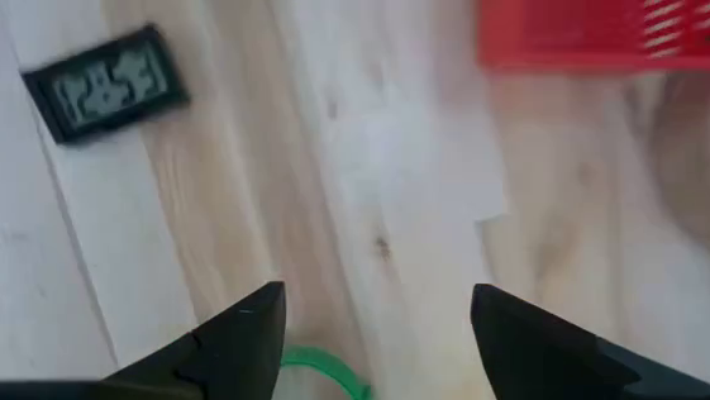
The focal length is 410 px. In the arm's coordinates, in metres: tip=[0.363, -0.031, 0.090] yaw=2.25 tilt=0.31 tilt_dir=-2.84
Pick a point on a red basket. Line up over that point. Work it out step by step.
Red basket: at (584, 25)
Spot straight below the gripper: (338, 251)
Error right in the image ≈ 0.126 m
Error up in the image ≈ 0.115 m
Image right, in the arm's axes = (cos(yaw), sin(yaw)) = (cos(2.25), sin(2.25)) = (-0.628, 0.778)
Image up, in the arm's axes = (-sin(yaw), cos(yaw)) = (-0.778, -0.628)
Move = error right * image right + error up * image up = 0.126 * (-0.628, 0.778) + 0.115 * (-0.778, -0.628) = (-0.169, 0.026) m
Target = tip + move = (0.363, -0.031) + (-0.169, 0.026) = (0.194, -0.005) m
Distance to move = sqrt((-0.169)^2 + 0.026^2) = 0.171 m
Lined up to begin with (within 0.02 m)? 0.171 >= 0.02, so no
